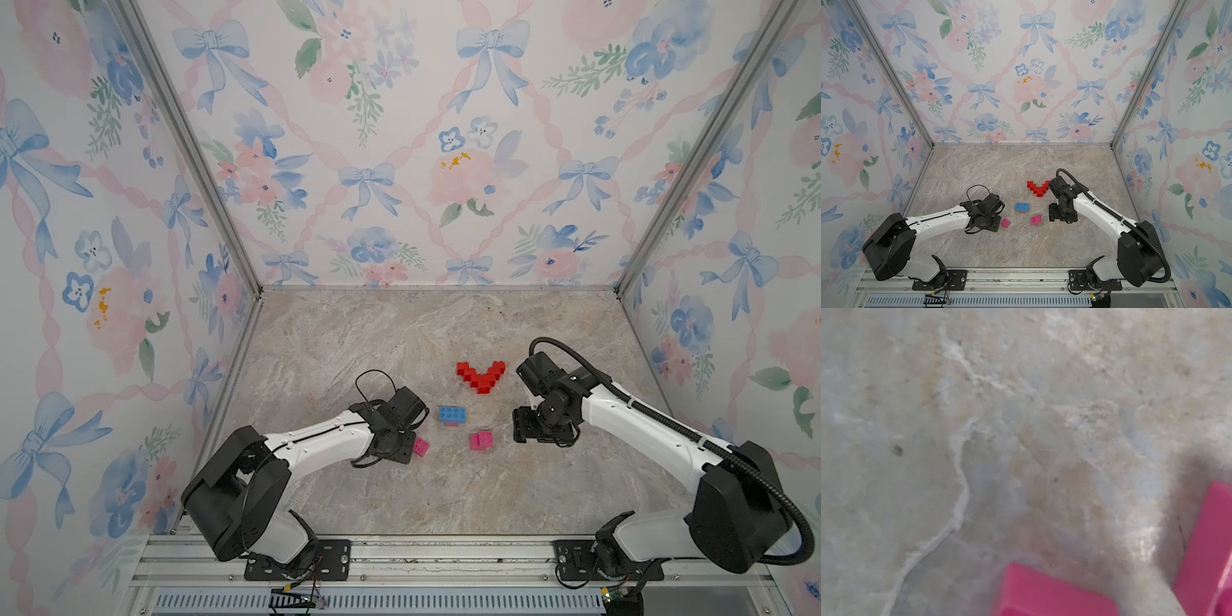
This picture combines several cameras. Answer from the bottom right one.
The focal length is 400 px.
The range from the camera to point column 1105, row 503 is 10.5 cm.
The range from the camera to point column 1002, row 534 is 10.8 cm.
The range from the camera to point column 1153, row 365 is 9.7 cm.
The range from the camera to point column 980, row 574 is 11.1 cm.
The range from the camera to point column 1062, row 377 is 9.8 cm.
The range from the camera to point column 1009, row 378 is 9.9 cm.
